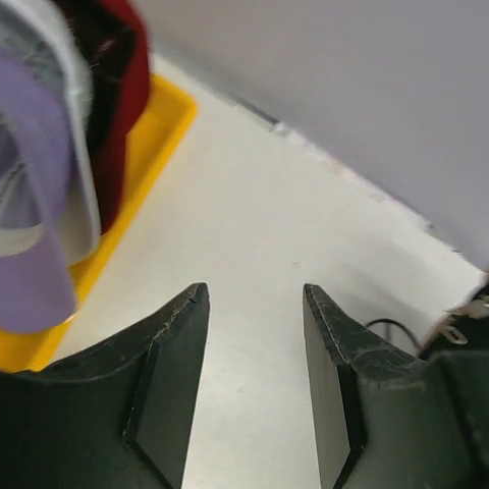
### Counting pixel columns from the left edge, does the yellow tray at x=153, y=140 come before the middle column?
Yes.

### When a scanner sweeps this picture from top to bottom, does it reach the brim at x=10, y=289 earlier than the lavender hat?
No.

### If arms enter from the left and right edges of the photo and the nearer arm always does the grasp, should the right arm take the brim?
No.

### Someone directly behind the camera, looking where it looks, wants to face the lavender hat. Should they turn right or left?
Left.

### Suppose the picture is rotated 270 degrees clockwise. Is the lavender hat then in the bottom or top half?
Bottom.

